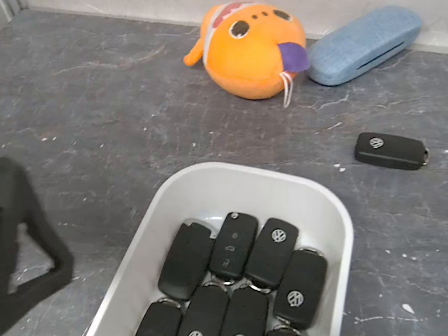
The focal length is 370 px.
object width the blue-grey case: 5.9cm
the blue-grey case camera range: 44.7cm
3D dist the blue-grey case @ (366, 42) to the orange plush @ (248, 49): 15.8cm
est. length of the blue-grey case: 15.7cm
